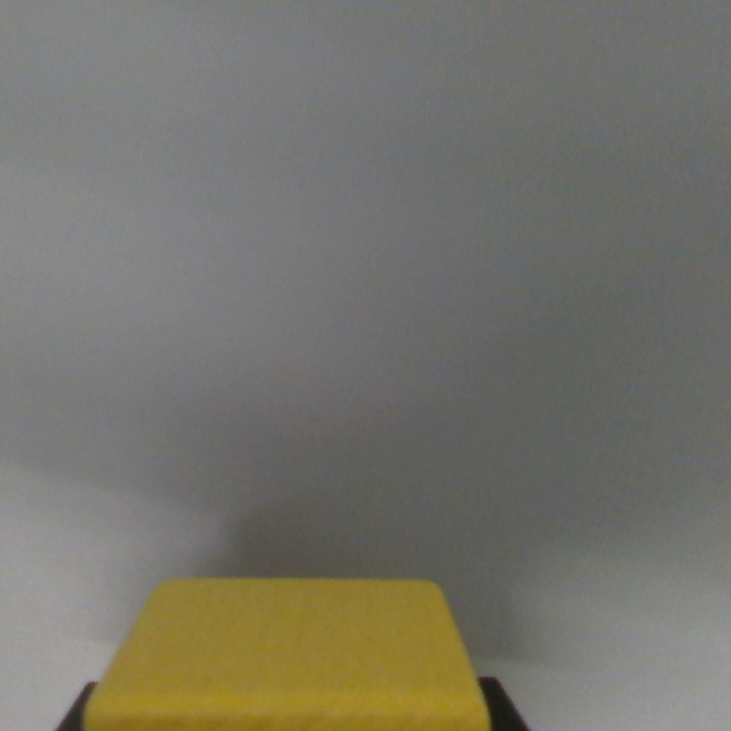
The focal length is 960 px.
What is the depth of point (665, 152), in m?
0.150
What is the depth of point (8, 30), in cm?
15.3
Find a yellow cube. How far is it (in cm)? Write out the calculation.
Pixel: (231, 663)
Opposite edges: (111, 665), (469, 665)
Apparent span = 469 - 111 = 358 px
Physical span ≈ 4.2 cm
Distance = focal length · physical span / apparent span = 960 · 4.2 / 358 = 11.3 cm
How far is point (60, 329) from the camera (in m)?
0.158
